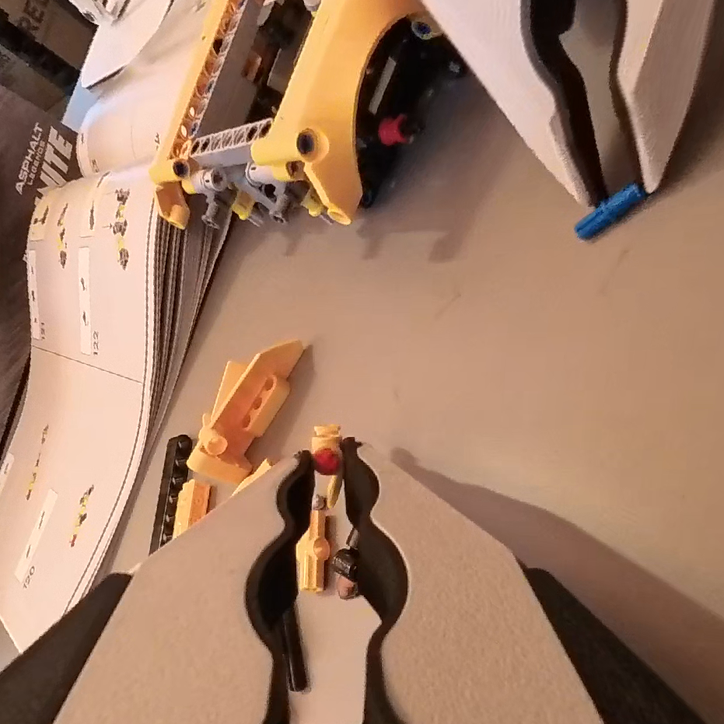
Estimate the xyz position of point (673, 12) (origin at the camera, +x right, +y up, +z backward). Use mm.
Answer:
(57, 61, -138)

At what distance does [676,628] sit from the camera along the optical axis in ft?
0.369

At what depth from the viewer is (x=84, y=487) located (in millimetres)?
309

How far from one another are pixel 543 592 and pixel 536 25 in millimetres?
119

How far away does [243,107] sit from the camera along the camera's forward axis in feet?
0.871

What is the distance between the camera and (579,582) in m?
0.129

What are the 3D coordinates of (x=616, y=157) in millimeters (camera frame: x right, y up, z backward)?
(61, 46, -172)

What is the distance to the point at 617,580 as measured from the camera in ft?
0.406

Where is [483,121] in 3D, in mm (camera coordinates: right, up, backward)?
(36, 67, -214)

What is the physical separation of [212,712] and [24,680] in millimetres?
24

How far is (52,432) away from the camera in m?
0.365

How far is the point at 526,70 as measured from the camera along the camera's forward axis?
15.4 centimetres

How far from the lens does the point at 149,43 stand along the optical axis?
0.458 metres

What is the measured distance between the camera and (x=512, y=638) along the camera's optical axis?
78 millimetres
